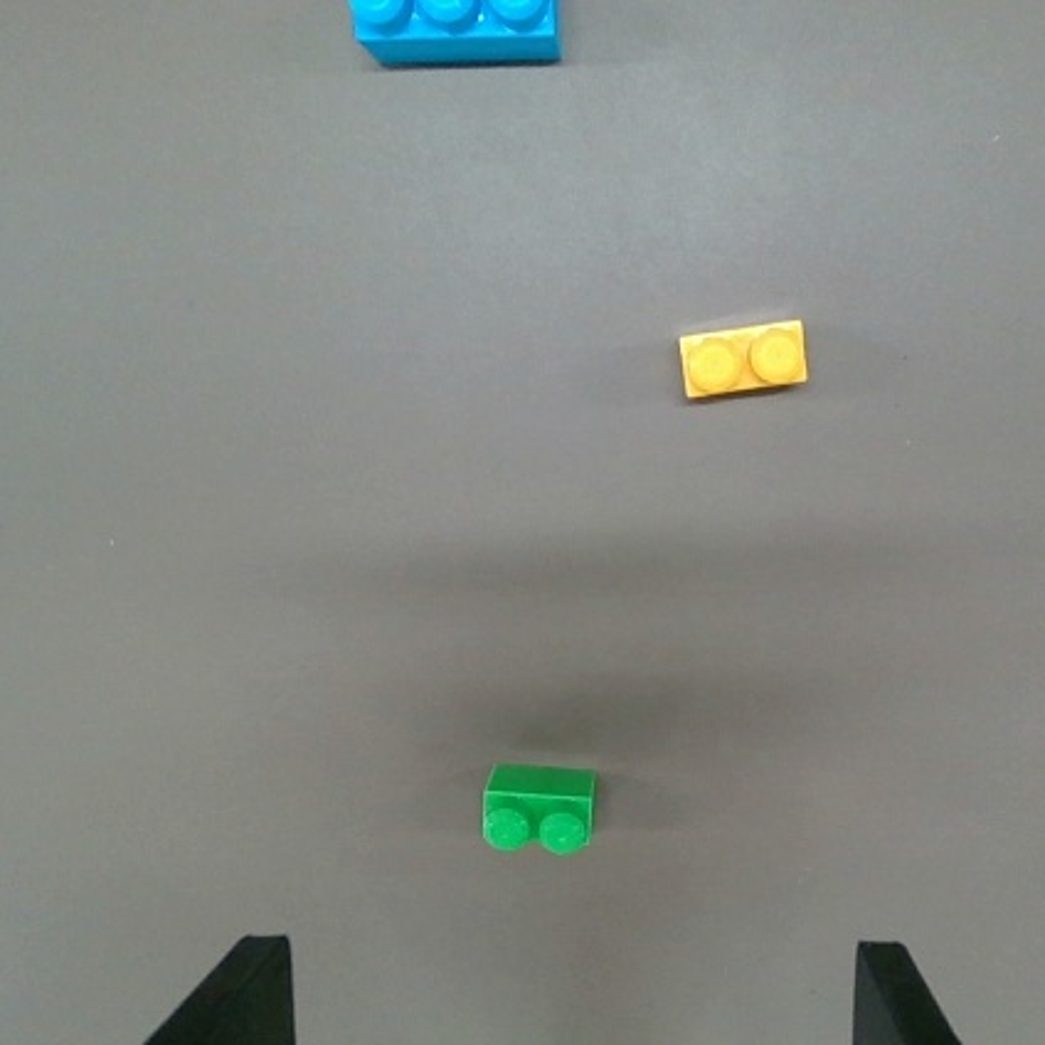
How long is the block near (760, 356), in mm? roughly 61 millimeters
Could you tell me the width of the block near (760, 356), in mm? roughly 31 millimeters
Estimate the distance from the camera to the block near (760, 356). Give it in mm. roughly 480 millimeters
